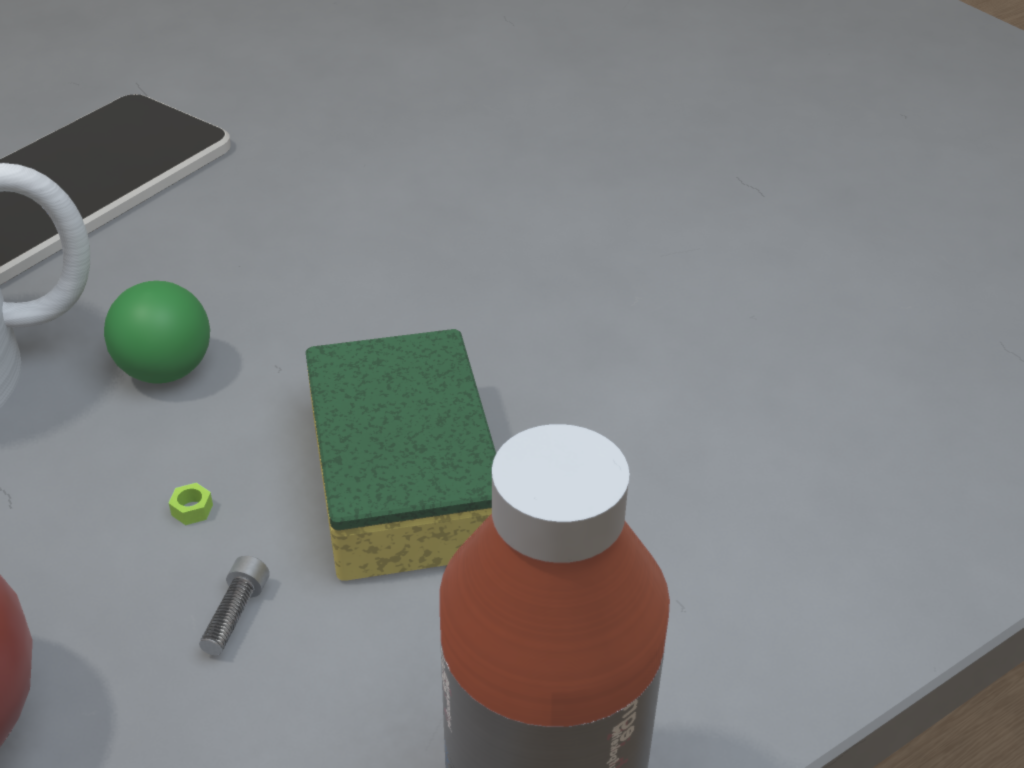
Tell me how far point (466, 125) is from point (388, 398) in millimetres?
248

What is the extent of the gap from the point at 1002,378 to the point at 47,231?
1.346 feet

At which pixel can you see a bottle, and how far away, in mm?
[553,615], 288 mm

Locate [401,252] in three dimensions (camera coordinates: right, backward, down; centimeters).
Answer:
(-4.9, -58.2, -5.9)

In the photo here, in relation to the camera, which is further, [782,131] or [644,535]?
[782,131]

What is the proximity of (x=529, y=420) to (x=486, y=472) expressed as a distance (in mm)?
70

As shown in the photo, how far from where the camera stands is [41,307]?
0.502m

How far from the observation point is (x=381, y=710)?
15.76 inches

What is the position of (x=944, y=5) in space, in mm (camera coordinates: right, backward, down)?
(258, -779, -226)

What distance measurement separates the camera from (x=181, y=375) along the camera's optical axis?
0.503 meters

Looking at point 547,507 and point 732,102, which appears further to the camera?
point 732,102

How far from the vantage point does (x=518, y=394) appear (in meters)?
0.511

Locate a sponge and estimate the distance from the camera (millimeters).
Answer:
(400,450), 441 millimeters

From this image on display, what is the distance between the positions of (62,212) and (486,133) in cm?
24.7

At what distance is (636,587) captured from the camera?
0.974 feet

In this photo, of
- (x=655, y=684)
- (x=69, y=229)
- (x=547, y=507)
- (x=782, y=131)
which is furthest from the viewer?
(x=782, y=131)

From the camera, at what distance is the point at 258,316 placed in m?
0.546

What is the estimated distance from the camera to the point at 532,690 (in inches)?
11.52

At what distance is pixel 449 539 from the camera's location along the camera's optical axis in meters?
0.434
